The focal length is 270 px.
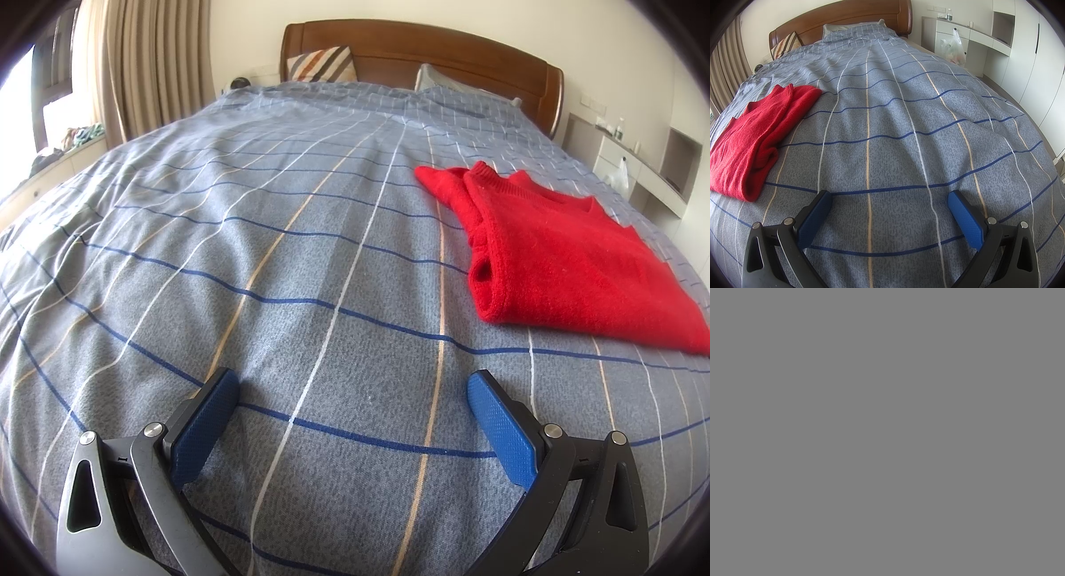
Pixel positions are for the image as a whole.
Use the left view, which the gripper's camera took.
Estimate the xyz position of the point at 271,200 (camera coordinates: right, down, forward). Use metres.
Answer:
(-0.059, -0.070, 0.189)

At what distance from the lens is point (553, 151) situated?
0.710 m

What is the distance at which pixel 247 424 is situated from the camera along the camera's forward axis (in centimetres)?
7.9

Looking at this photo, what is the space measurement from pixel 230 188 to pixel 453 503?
0.814ft

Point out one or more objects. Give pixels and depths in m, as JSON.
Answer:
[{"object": "red sweater", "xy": [572, 261], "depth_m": 0.126}]

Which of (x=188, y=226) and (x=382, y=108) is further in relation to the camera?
(x=382, y=108)

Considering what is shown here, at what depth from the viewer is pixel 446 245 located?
163 millimetres

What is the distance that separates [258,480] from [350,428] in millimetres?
35

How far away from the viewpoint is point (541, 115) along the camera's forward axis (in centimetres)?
113.0

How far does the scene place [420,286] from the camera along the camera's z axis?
0.133 metres

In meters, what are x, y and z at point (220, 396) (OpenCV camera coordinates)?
(-0.043, 0.034, 0.078)

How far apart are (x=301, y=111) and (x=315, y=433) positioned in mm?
765

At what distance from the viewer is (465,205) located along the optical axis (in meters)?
0.171

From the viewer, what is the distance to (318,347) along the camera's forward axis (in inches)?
3.99

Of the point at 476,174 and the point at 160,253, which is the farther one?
the point at 476,174

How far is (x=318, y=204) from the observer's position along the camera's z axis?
0.613ft

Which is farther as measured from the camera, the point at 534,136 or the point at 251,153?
the point at 534,136

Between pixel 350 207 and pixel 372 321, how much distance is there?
10.4cm
